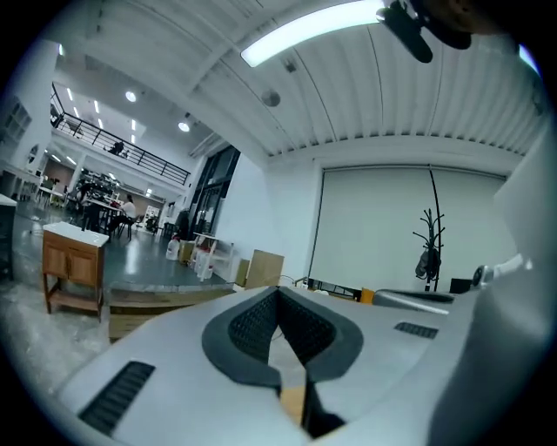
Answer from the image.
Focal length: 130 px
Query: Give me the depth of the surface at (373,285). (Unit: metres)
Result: 1.40 m
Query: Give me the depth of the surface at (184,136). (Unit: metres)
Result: 5.00 m
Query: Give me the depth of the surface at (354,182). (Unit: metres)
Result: 1.90 m
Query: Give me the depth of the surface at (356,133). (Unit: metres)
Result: 1.64 m
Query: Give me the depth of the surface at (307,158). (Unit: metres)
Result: 2.20 m
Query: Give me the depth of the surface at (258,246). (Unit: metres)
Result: 2.33 m
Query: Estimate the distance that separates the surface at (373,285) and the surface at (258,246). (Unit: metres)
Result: 1.88 m
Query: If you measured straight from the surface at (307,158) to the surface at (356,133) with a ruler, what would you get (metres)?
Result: 0.92 m
